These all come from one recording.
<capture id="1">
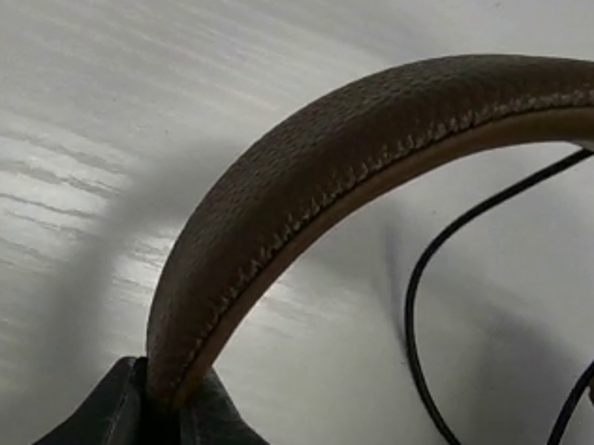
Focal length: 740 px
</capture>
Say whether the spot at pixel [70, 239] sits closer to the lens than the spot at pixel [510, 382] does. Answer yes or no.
yes
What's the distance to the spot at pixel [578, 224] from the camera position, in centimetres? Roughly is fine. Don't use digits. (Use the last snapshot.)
twenty-four centimetres
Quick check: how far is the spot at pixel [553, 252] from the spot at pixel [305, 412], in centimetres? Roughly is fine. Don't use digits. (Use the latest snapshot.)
ten centimetres
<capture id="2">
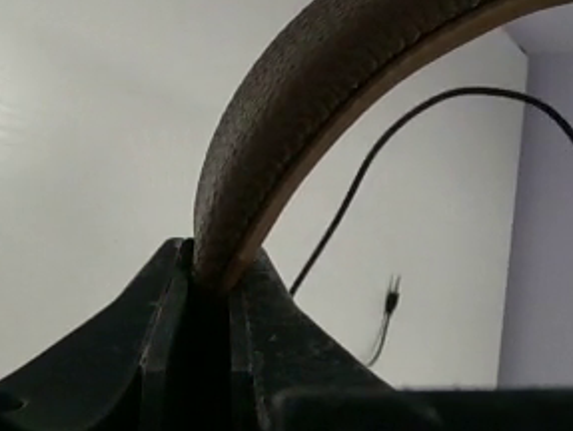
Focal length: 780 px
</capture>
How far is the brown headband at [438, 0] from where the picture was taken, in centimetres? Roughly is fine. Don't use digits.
eleven centimetres
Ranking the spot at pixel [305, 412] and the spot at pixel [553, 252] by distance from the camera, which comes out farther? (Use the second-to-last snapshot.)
the spot at pixel [553, 252]
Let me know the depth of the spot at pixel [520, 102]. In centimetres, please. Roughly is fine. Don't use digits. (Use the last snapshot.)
ninety-two centimetres
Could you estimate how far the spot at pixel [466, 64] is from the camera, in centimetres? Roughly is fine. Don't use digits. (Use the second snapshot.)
seventy-eight centimetres
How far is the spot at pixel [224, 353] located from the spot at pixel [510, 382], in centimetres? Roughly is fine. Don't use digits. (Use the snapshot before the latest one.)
nine centimetres
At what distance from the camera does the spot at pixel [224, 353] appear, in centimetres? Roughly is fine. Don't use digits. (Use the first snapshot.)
seventeen centimetres
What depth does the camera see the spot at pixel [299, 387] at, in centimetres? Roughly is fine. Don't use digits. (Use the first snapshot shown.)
eighteen centimetres
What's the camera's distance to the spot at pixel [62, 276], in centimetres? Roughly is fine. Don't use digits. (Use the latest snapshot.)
thirty-seven centimetres
